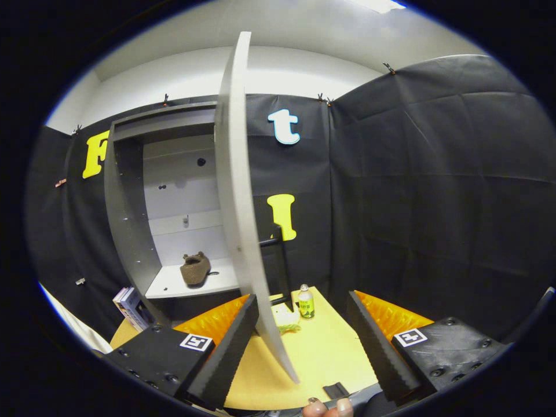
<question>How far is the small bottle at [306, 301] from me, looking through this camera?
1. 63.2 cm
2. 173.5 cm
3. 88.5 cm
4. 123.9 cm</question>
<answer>1.</answer>
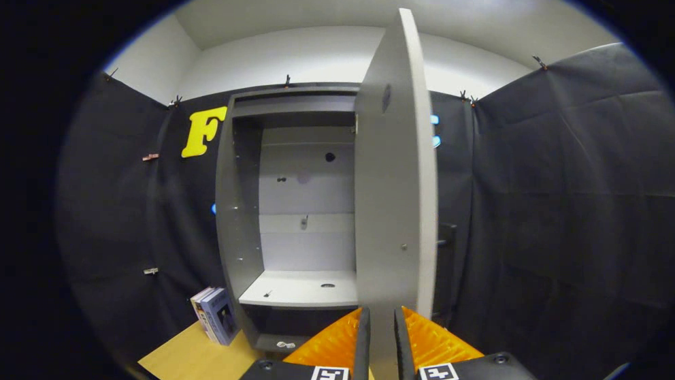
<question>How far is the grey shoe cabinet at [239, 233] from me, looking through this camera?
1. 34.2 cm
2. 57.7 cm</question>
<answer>2.</answer>
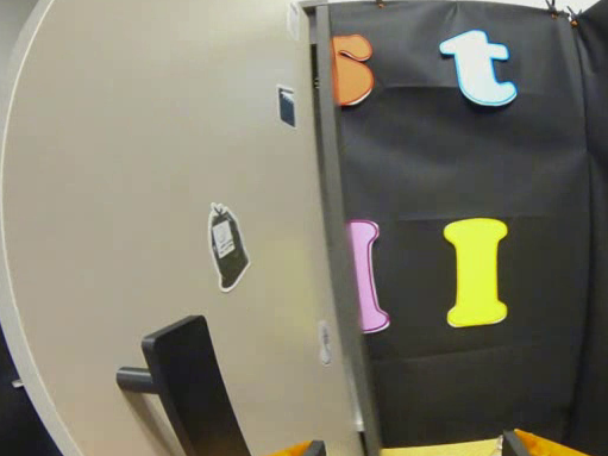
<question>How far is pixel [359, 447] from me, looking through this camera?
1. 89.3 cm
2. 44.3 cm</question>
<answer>2.</answer>
